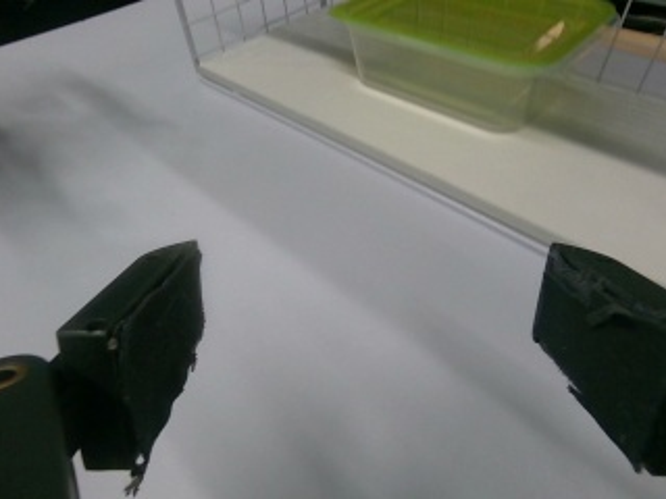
I need to know if the spot at pixel (629,111) is closer than 21 centimeters to the camera.
A: Yes
B: No
Answer: B
What's the z-distance of the spot at pixel (342,346) from the camera?
A: 20 centimeters
B: 12 centimeters
C: 34 centimeters
Answer: A
What distance is the spot at pixel (525,437) from the camera at?
A: 17 centimeters
B: 30 centimeters
Answer: A
What's the depth of the spot at pixel (369,414) in this frame?
A: 6 centimeters
B: 32 centimeters
C: 18 centimeters
D: 10 centimeters
Answer: C
Find the depth of the spot at pixel (361,242).
A: 24 centimeters
B: 105 centimeters
C: 12 centimeters
D: 50 centimeters
Answer: A
From where this photo was taken, how far away is the spot at pixel (82,154)?
A: 31 centimeters
B: 49 centimeters
C: 77 centimeters
Answer: A
what depth is the spot at pixel (309,200) at
A: 45 centimeters
B: 16 centimeters
C: 27 centimeters
D: 9 centimeters
Answer: C
What's the length of the vector from the spot at pixel (82,154) to the spot at pixel (629,111)?
A: 37 centimeters
B: 18 centimeters
Answer: A
